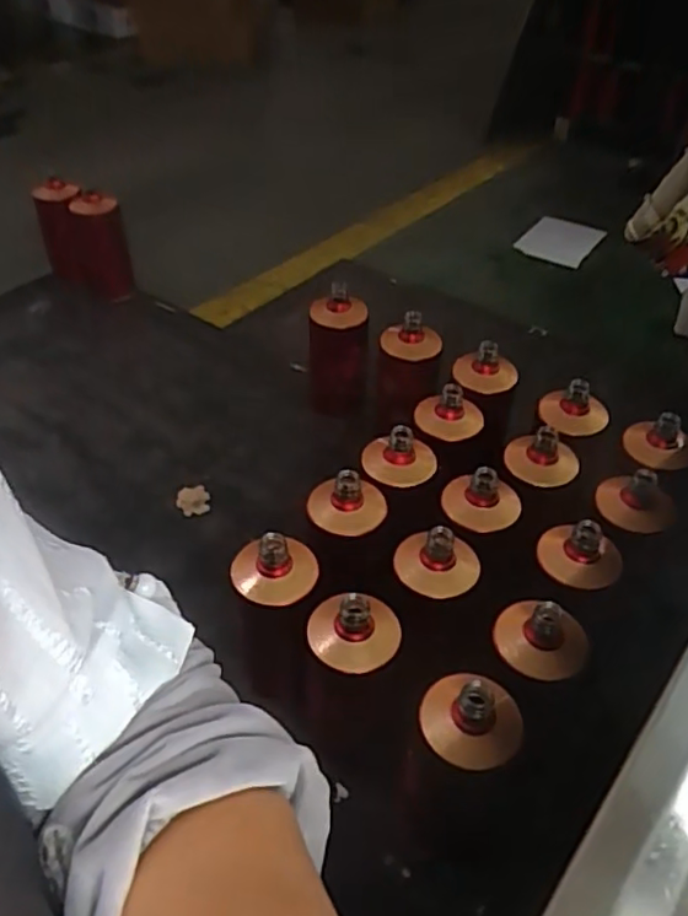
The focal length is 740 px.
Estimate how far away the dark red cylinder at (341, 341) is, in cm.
105.1
